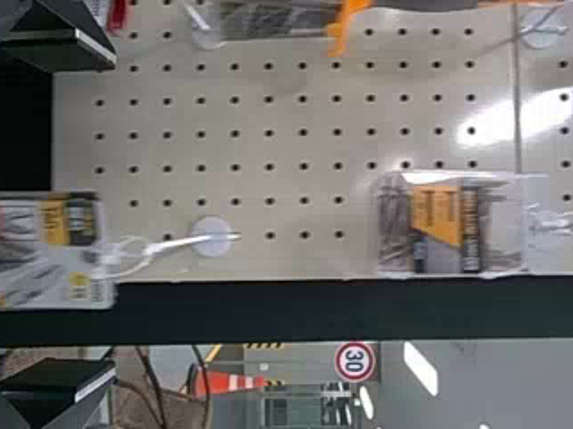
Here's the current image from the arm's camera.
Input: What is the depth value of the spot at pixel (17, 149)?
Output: 0.358 m
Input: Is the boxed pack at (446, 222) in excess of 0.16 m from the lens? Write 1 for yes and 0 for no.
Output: 1
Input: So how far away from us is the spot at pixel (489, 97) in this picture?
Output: 0.327 m
